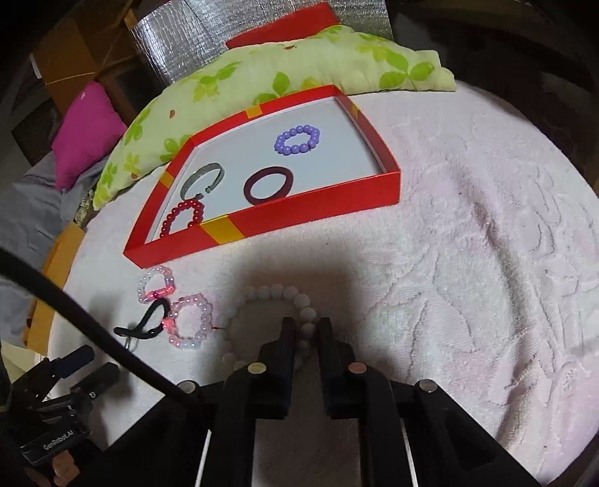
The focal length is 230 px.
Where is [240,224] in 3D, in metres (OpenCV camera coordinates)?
(-0.047, -0.029, 0.166)

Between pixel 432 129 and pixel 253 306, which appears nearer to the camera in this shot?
pixel 253 306

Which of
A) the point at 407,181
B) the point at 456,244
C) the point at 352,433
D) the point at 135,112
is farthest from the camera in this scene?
the point at 135,112

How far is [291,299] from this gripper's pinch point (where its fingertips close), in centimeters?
2.1

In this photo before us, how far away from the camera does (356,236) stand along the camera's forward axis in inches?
6.06

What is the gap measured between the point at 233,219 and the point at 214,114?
30.2 centimetres

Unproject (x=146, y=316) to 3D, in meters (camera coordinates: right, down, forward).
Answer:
(-0.143, 0.048, 0.170)

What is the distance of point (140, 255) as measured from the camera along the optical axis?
0.188 meters

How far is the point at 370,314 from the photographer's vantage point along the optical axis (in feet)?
0.403

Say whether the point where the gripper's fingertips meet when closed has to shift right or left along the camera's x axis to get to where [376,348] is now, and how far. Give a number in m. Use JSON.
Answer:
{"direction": "right", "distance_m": 0.038}

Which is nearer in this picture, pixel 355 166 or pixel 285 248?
pixel 285 248

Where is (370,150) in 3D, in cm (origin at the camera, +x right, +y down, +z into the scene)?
(6.5, -11.0, 19.8)

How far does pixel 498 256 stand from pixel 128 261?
1.235ft

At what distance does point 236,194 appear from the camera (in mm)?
211

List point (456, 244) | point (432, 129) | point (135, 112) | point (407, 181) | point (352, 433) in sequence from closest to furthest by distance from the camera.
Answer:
1. point (352, 433)
2. point (456, 244)
3. point (407, 181)
4. point (432, 129)
5. point (135, 112)

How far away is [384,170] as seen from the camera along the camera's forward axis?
0.560 ft

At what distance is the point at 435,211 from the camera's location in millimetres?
150

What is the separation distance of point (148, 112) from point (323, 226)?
51.8 centimetres

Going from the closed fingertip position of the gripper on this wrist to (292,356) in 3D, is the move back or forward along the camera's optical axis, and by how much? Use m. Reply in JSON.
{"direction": "back", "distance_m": 0.039}

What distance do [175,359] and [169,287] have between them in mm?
65

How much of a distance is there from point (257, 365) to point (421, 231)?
5.22 inches

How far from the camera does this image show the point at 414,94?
0.906 feet

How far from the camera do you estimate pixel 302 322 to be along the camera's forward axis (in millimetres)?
131

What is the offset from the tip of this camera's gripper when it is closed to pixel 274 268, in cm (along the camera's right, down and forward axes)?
(-2.1, -3.3, 2.9)

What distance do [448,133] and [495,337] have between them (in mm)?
232

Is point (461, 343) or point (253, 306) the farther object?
point (253, 306)

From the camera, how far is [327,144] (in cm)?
21.9
